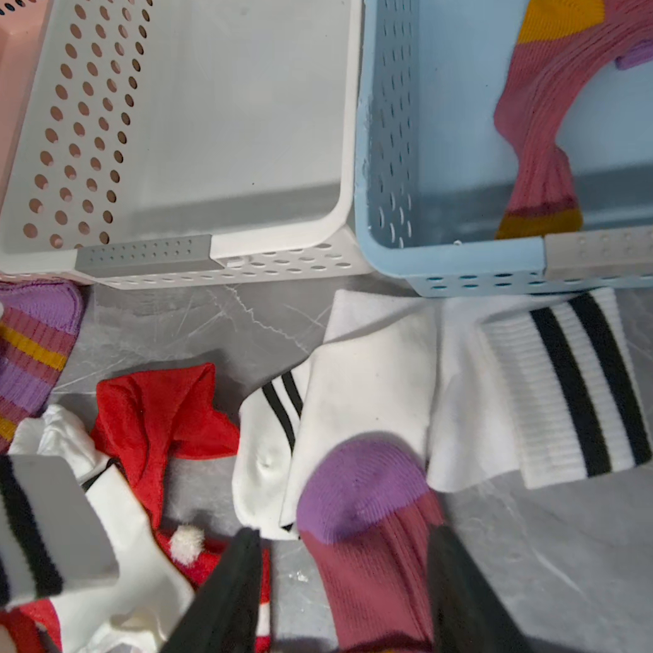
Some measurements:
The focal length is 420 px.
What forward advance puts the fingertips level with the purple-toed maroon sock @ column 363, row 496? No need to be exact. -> Still 8 cm.
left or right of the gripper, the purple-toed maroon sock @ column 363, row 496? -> Easy: right.
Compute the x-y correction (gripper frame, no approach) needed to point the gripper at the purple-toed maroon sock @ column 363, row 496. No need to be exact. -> Move 1 cm right and 8 cm down.
